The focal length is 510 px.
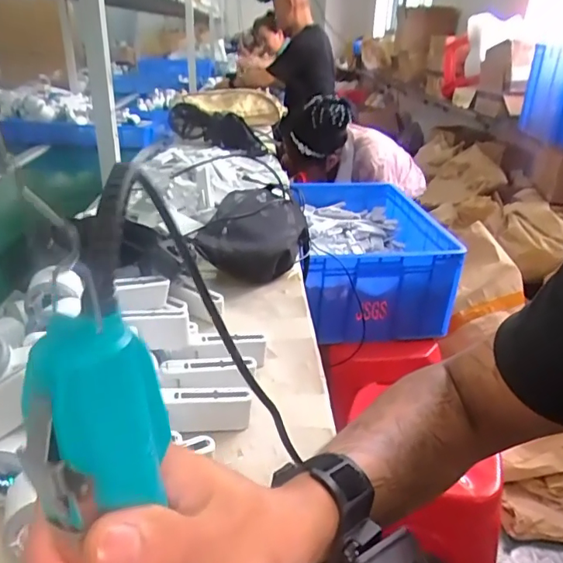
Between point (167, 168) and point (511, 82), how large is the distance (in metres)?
1.886

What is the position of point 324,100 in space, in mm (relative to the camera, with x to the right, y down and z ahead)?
(129, -544, 1517)

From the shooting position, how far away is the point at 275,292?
0.790 metres

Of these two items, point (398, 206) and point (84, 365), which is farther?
point (398, 206)

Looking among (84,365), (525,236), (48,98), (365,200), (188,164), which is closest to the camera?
(84,365)

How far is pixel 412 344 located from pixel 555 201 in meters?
1.249

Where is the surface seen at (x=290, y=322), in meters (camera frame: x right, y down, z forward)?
(0.013, 0.059, 0.715)

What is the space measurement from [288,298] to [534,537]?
92.0cm

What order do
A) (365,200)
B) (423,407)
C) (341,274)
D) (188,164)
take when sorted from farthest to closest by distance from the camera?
(365,200) > (188,164) > (341,274) > (423,407)

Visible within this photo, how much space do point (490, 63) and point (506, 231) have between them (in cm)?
109.3

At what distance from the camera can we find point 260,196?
0.947m

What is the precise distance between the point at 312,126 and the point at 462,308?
29.49 inches

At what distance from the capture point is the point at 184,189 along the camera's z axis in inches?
38.61

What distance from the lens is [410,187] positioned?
1.855 metres

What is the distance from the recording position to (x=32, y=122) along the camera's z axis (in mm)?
1562

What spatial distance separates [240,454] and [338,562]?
0.214m

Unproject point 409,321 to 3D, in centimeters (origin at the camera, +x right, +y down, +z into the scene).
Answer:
(29.1, 9.1, 115.3)

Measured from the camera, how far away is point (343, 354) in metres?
1.090

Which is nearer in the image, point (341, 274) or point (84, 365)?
point (84, 365)

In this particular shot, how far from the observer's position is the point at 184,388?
504mm

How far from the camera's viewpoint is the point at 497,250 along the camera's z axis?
1.680 m

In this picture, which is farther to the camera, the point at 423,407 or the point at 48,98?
the point at 48,98

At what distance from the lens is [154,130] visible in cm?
172.7
